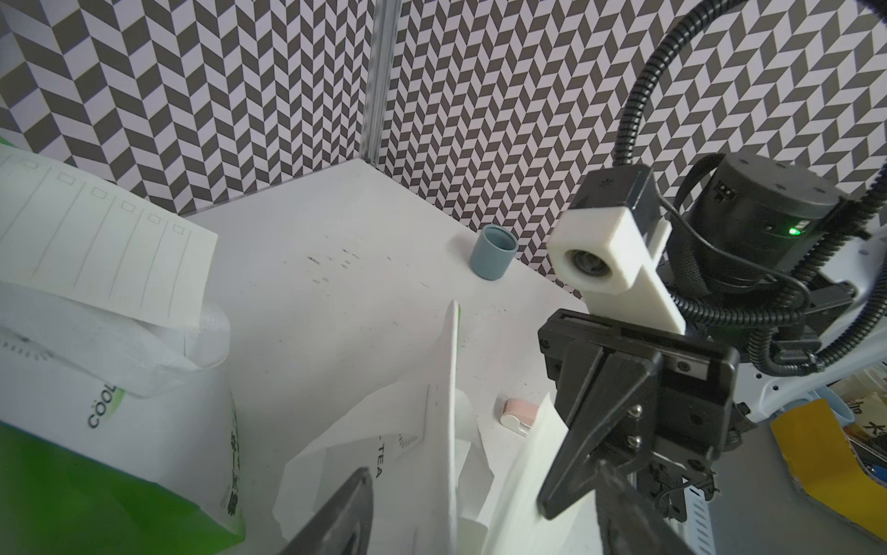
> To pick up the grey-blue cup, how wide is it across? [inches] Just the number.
2.7
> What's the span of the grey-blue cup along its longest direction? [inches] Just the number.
4.0
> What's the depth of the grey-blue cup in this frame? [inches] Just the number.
21.8
